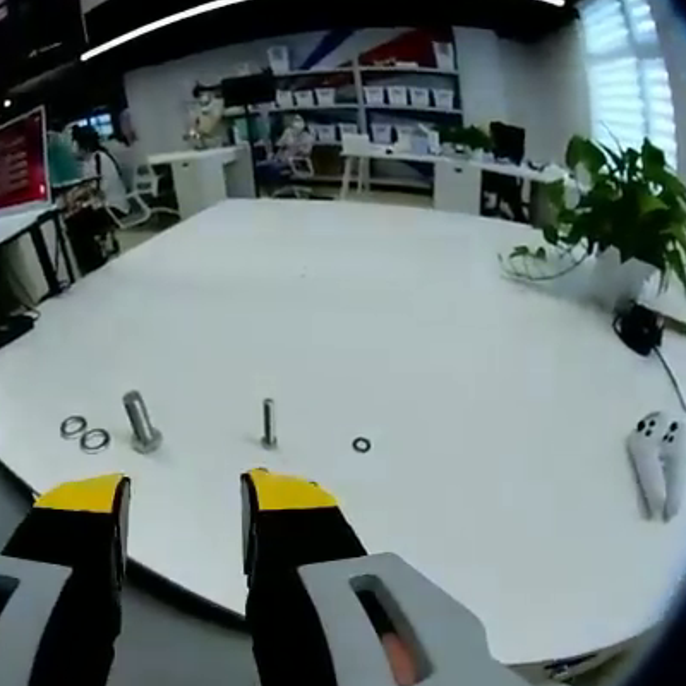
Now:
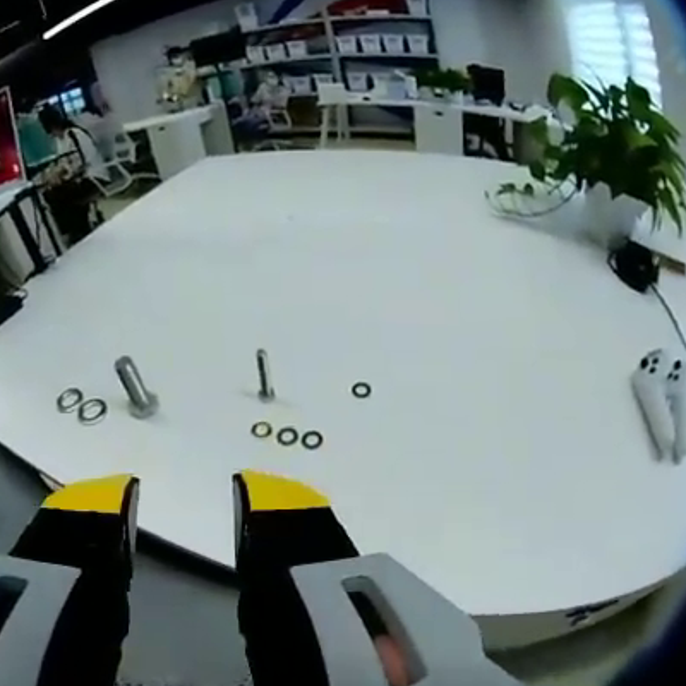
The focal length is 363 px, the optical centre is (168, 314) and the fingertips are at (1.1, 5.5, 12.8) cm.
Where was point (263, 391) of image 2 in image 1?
[266, 439]
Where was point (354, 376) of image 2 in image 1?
[354, 430]
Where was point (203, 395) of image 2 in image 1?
[206, 436]
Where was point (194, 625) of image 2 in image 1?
[186, 660]
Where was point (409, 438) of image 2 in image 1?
[403, 493]
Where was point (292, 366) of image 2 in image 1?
[296, 415]
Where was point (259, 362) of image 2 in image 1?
[265, 410]
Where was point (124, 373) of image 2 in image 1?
[131, 407]
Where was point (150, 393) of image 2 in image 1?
[154, 430]
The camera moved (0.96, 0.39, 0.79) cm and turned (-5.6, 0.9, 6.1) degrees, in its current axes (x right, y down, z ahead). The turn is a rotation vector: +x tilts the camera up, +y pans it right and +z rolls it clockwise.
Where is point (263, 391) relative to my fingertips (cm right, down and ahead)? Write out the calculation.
In image 1: (266, 439)
Lens distortion: small
With the camera's turn undone = (266, 439) rotated by (5.6, -0.9, -6.1) degrees = (268, 390)
Parallax in x = 268 - 263 = 5 px, too small to triangulate
Depth ≈ 33.4 cm
Right of the camera ≈ 9.1 cm
Down from the camera ≈ 7.4 cm
From the fingertips = (right, down, depth) - fingertips = (9.1, 7.4, 33.4) - (1.1, 5.5, 12.8) = (8.0, 1.9, 20.6) cm
Would closing now pinch that exact spot? no
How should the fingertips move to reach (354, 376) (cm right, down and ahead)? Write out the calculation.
In image 1: (354, 430)
Lens distortion: too large to triangulate
Depth ≈ 32.8 cm
Right of the camera ≈ 18.7 cm
Down from the camera ≈ 6.2 cm
From the fingertips = (right, down, depth) - fingertips = (18.7, 6.2, 32.8) - (1.1, 5.5, 12.8) = (17.6, 0.7, 20.0) cm
Would closing now pinch that exact spot? no
